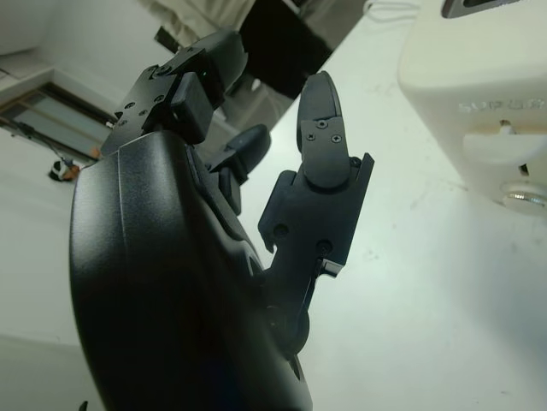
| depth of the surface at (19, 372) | 100.0 cm |
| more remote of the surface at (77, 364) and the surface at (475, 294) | The surface at (77, 364) |
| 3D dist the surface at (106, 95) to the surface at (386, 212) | 367.9 cm |
